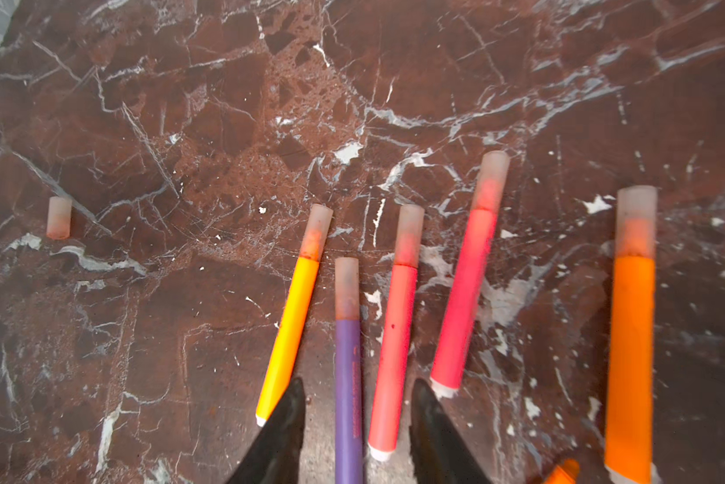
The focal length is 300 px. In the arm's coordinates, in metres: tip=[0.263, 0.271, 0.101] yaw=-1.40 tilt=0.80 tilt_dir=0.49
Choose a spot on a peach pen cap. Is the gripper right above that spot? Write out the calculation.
Peach pen cap: at (410, 226)
Going straight down, the gripper lands at: (394, 358)
Offset right in the image ≈ 0.012 m
Offset up in the image ≈ 0.071 m
Image right, in the arm's axes = (cos(yaw), sin(yaw)) = (cos(-1.40), sin(-1.40)) = (0.170, -0.985)
Image up, in the arm's axes = (-sin(yaw), cos(yaw)) = (0.985, 0.170)
Move = offset right × image right + offset up × image up = 0.012 × (0.170, -0.985) + 0.071 × (0.985, 0.170) = (0.072, 0.000) m
New position = tip + move = (0.263, 0.271) + (0.072, 0.000) = (0.335, 0.271) m
Length of the move = √(0.072² + 0.000²) = 0.072 m
Lined up (within 0.02 m)? 0.072 ≥ 0.02, so no
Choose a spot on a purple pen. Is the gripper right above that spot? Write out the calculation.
Purple pen: at (348, 358)
Going straight down, the gripper lands at: (394, 358)
Offset right in the image ≈ -0.027 m
Offset up in the image ≈ 0.000 m
Image right, in the arm's axes = (cos(yaw), sin(yaw)) = (cos(-1.40), sin(-1.40)) = (0.170, -0.985)
Image up, in the arm's axes = (-sin(yaw), cos(yaw)) = (0.985, 0.170)
Move = offset right × image right + offset up × image up = -0.027 × (0.170, -0.985) + 0.000 × (0.985, 0.170) = (-0.005, 0.027) m
New position = tip + move = (0.263, 0.271) + (-0.005, 0.027) = (0.258, 0.298) m
Length of the move = √((-0.005)² + 0.027²) = 0.027 m
Lined up (within 0.02 m)? 0.027 ≥ 0.02, so no
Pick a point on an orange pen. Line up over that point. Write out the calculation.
Orange pen: at (626, 415)
Going straight down, the gripper lands at: (394, 358)
Offset right in the image ≈ 0.105 m
Offset up in the image ≈ -0.020 m
Image right, in the arm's axes = (cos(yaw), sin(yaw)) = (cos(-1.40), sin(-1.40)) = (0.170, -0.985)
Image up, in the arm's axes = (-sin(yaw), cos(yaw)) = (0.985, 0.170)
Move = offset right × image right + offset up × image up = 0.105 × (0.170, -0.985) + (-0.020) × (0.985, 0.170) = (-0.002, -0.107) m
New position = tip + move = (0.263, 0.271) + (-0.002, -0.107) = (0.261, 0.164) m
Length of the move = √((-0.002)² + (-0.107)²) = 0.107 m
Lined up to begin with (within 0.02 m)? 0.107 ≥ 0.02, so no
